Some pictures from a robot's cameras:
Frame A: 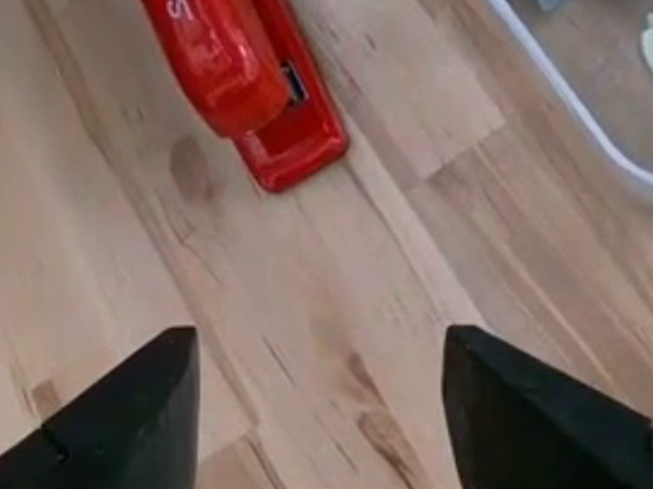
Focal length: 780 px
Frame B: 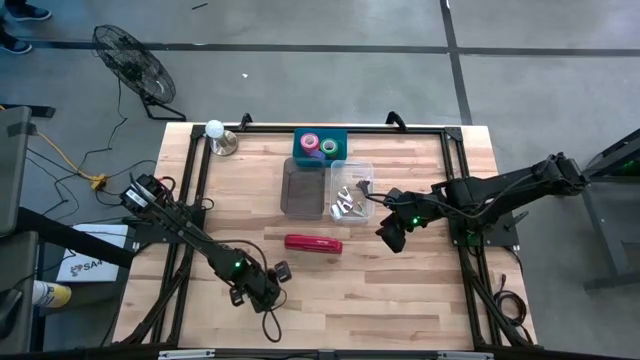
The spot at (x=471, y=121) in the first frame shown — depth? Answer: 27.8 centimetres
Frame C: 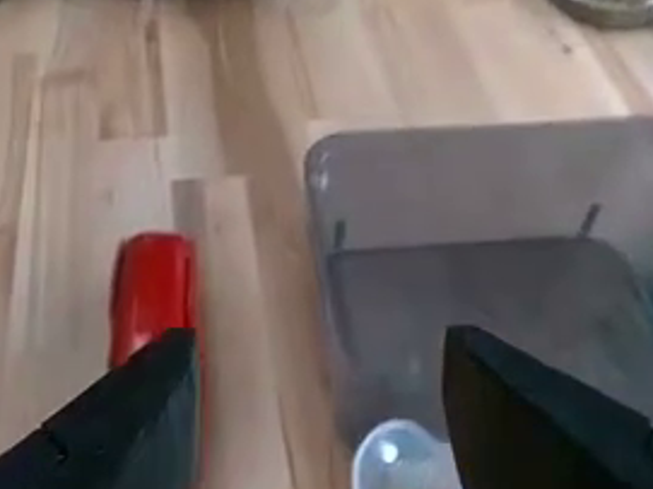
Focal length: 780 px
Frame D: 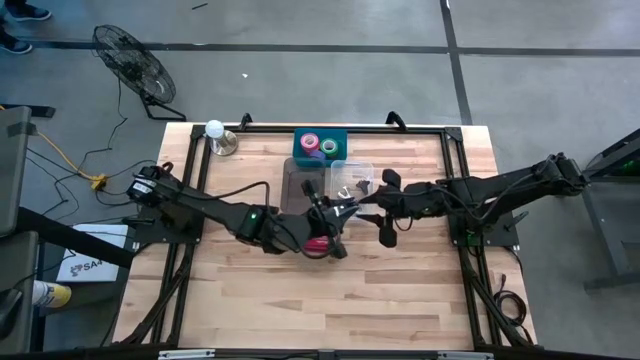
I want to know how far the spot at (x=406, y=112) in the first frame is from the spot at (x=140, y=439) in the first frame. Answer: 23.0 centimetres
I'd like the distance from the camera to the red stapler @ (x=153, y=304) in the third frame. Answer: 34.4 centimetres
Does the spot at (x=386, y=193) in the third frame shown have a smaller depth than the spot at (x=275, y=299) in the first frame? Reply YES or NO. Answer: NO
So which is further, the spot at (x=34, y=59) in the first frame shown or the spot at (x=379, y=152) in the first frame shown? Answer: The spot at (x=34, y=59) in the first frame shown
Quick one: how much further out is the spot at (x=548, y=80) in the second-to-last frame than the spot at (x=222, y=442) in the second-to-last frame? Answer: 19.9 centimetres
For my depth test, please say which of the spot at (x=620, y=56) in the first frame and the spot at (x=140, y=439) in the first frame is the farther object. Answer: The spot at (x=620, y=56) in the first frame
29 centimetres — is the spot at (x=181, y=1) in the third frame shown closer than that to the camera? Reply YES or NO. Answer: NO
